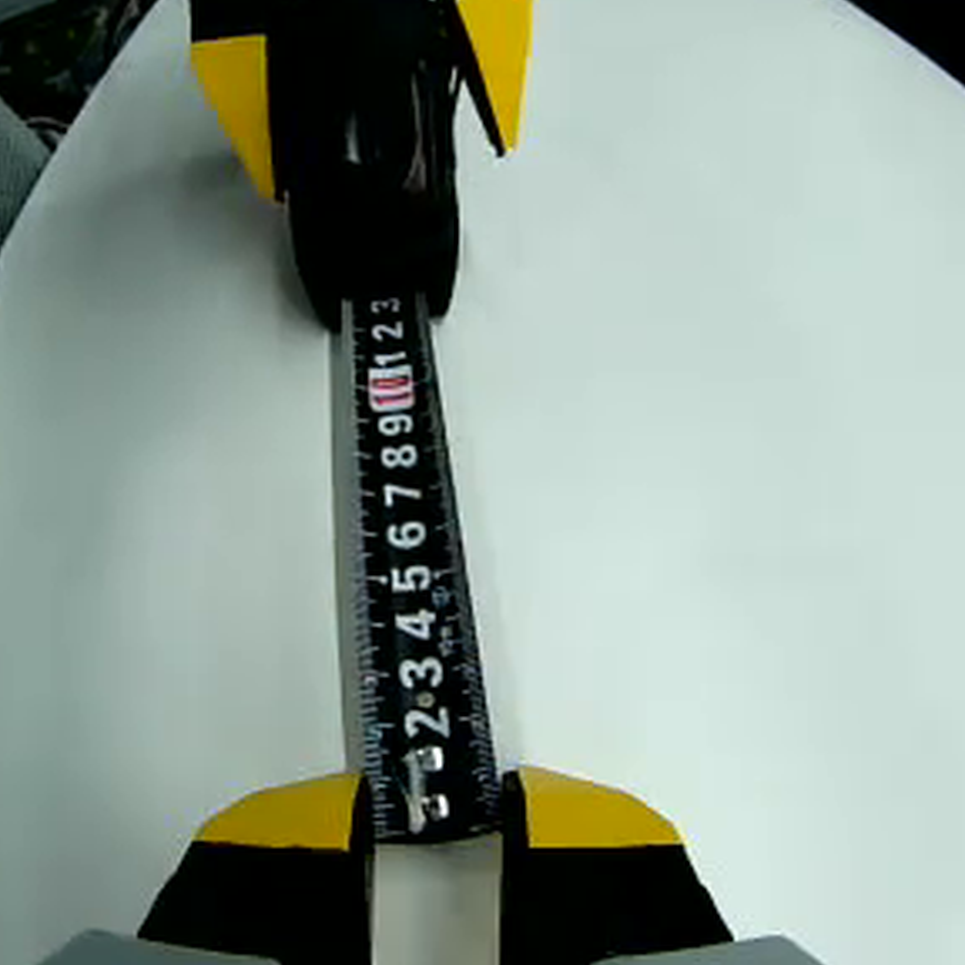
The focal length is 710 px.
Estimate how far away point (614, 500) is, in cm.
15.9
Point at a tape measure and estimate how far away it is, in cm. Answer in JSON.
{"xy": [427, 762], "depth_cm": 11.5}
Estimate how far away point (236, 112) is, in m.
0.175
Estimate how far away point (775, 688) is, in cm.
13.0
